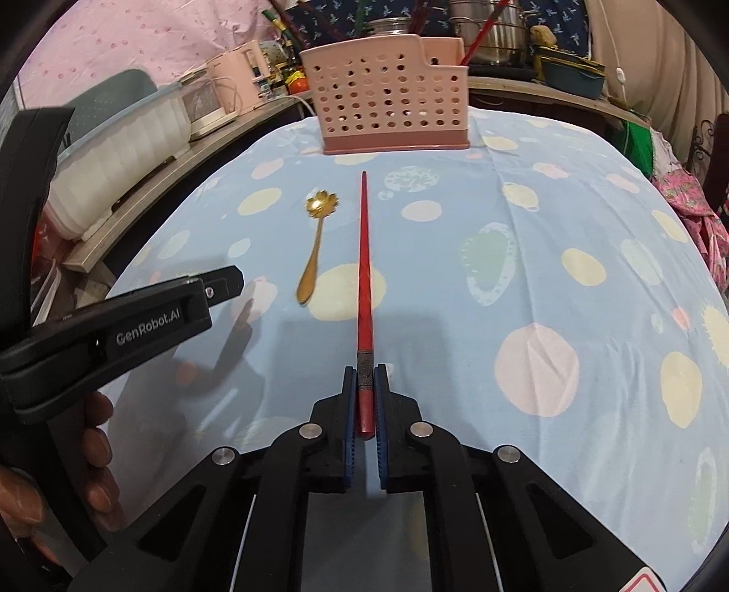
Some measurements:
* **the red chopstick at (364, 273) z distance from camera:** 6.7 in
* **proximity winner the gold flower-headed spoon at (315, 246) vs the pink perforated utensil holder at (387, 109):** The gold flower-headed spoon
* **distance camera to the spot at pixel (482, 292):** 5.9 in
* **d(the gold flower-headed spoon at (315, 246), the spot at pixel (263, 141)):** 15.3 in
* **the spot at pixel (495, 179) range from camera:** 8.8 in
